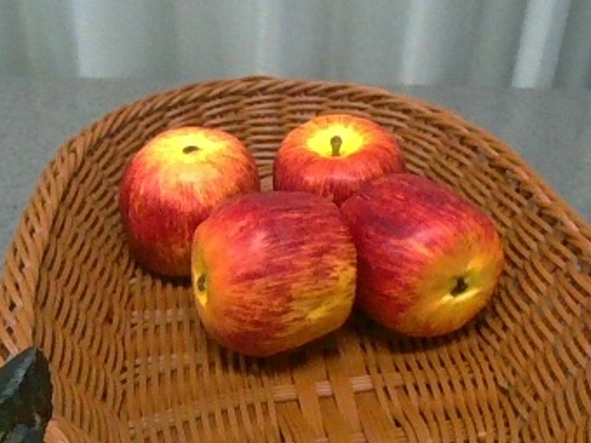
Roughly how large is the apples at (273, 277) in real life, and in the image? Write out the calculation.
Physical span ~ 6.6 cm
Edges: (273, 191), (273, 355)
Span in the image = 355 - 191 = 164 px
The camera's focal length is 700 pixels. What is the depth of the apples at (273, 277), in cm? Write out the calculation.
Depth = focal length * physical span / span in the image = 700 * 6.6 / 164 = 28.2 cm
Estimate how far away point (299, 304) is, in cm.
26.7
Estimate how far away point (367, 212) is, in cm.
29.2
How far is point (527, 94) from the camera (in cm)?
63.5
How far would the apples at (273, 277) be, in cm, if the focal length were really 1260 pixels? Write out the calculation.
Depth = focal length * physical span / span in the image = 1260 * 6.6 / 164 = 50.7 cm
